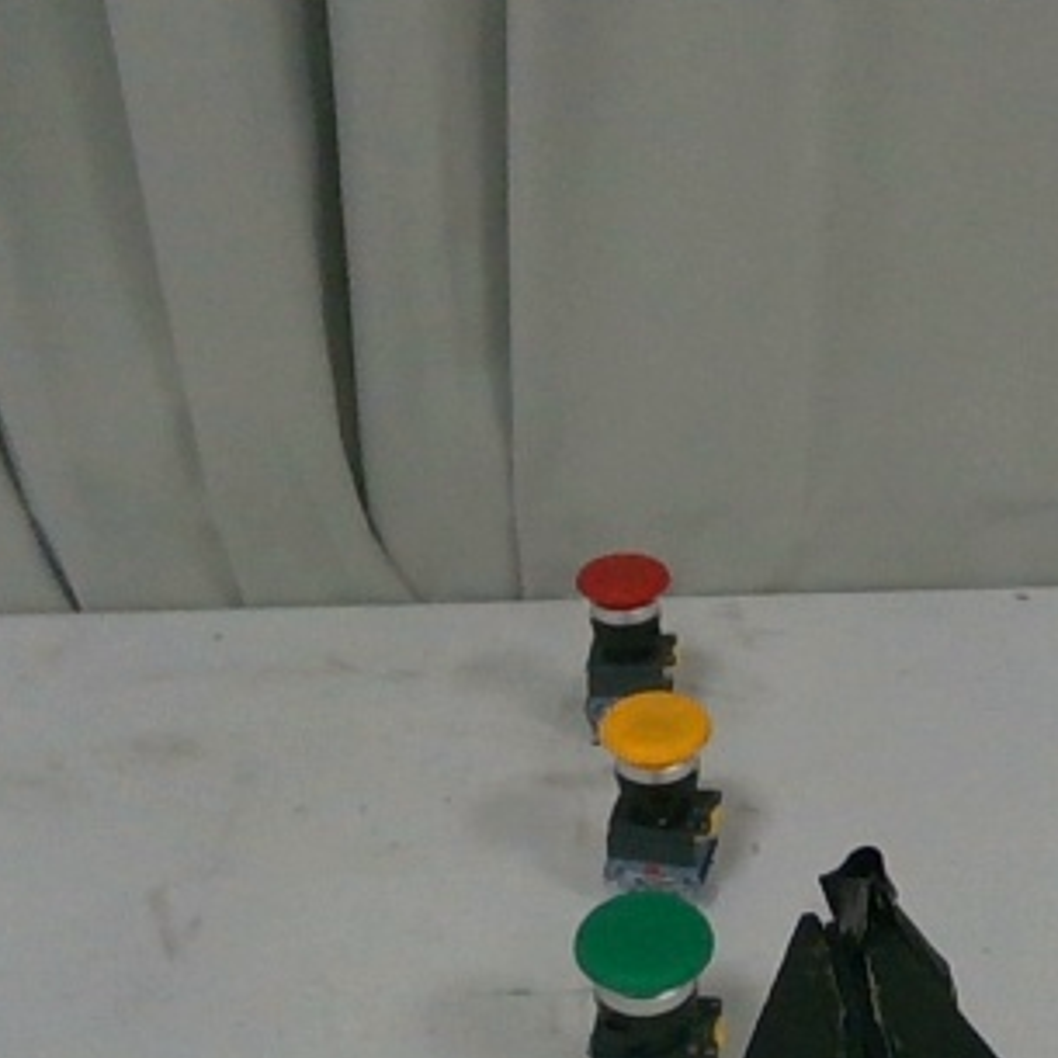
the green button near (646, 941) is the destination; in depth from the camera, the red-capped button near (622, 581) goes closer
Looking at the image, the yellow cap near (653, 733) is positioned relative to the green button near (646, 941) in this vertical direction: up.
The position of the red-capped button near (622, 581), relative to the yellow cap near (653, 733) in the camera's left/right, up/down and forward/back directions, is 0.014 m to the left, 0.055 m up and 0.095 m forward.
